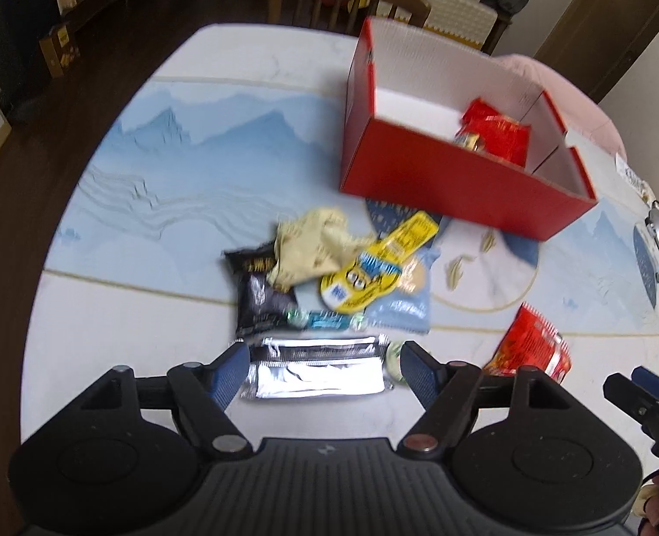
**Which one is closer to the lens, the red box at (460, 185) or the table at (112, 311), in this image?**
The table.

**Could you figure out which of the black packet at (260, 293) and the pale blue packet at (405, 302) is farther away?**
The pale blue packet.

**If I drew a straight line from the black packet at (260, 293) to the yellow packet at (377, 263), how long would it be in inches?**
About 4.0 inches.

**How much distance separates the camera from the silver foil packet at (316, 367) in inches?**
About 9.2 inches.

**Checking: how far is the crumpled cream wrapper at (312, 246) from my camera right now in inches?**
About 9.6 inches.

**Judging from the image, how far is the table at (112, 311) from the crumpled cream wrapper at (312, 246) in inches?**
About 7.2 inches.

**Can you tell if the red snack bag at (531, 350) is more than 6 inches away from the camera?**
Yes.

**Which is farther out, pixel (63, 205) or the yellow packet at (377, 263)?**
Pixel (63, 205).

